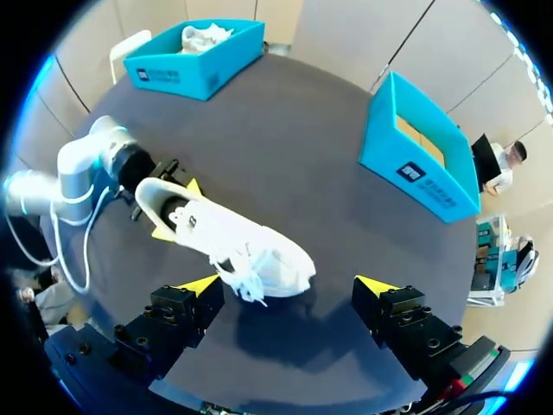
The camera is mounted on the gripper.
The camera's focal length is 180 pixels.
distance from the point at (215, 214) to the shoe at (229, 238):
1.3 in
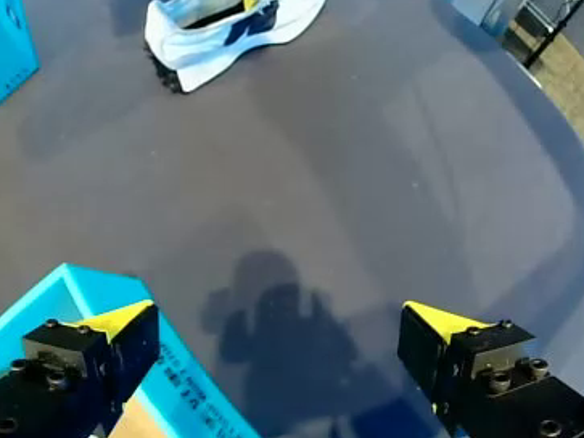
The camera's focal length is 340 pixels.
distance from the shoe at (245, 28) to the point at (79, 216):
12.4 in
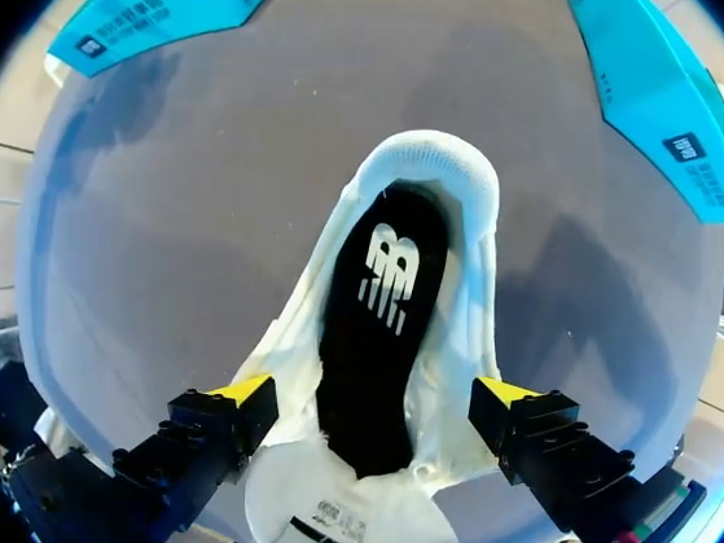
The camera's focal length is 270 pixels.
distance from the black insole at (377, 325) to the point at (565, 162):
8.7 in
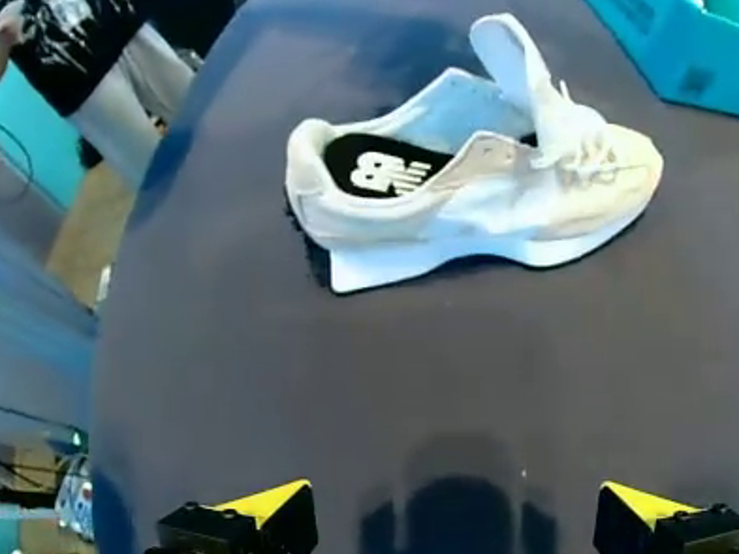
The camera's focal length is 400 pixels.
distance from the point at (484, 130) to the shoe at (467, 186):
2.9 in
